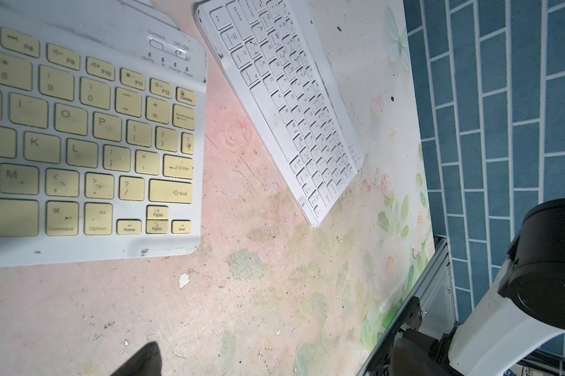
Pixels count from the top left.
**Question:** How far do you have to raise or lower the gripper, in its own frame, to point straight at the white-keyed keypad @ column 282, row 94? I need it in centimetres.
**Answer:** In the gripper frame, the white-keyed keypad @ column 282, row 94's up/down displacement from the approach line is 7.6 centimeters up.

**Question:** Work out how far the gripper fingertips are from the yellow-keyed keypad @ column 67, row 137. I need it in centimetres.
**Answer:** The distance from the fingertips to the yellow-keyed keypad @ column 67, row 137 is 15.8 centimeters.

**Question:** lateral offset of the white-keyed keypad @ column 282, row 94 from the end effector's fingertips. I need it in centimetres.
**Answer:** The lateral shift required before the jaws line up with the white-keyed keypad @ column 282, row 94 is 0.6 centimeters right.

**Question:** How far forward of the tool tip is the white-keyed keypad @ column 282, row 94, along the tool axis? I need it in centimetres.
**Answer:** In the pointing direction, the distance still to close between the jaws and the white-keyed keypad @ column 282, row 94 is 22.7 centimeters.

